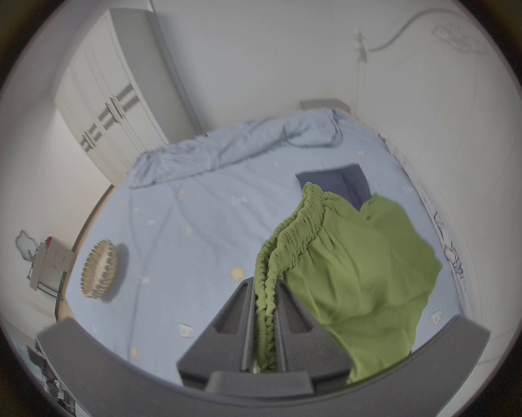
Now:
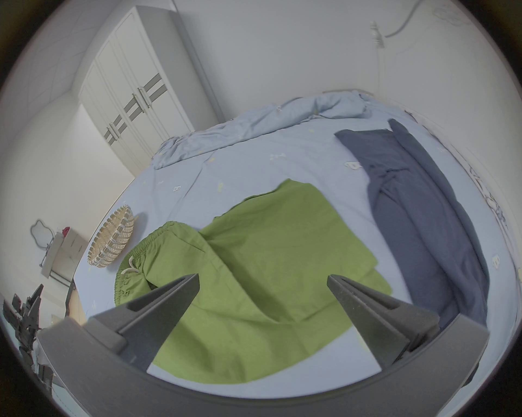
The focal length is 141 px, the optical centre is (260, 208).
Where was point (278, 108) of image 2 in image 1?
[247, 134]
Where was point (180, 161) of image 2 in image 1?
[154, 185]
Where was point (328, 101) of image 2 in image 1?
[297, 127]
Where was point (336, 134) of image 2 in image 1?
[297, 176]
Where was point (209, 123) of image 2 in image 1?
[184, 132]
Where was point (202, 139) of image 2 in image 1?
[173, 163]
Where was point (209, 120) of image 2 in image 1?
[184, 128]
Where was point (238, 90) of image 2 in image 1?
[214, 97]
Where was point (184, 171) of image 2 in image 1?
[157, 201]
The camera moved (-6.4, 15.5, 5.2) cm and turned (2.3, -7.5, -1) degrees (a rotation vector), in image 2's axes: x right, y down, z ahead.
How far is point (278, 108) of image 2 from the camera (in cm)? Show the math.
Same point in image 1: (247, 134)
Lens distortion: too large to triangulate
Estimated depth ≈ 60.0 cm
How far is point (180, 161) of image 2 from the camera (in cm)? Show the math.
Same point in image 1: (154, 185)
Lens distortion: too large to triangulate
Estimated depth ≈ 71.6 cm
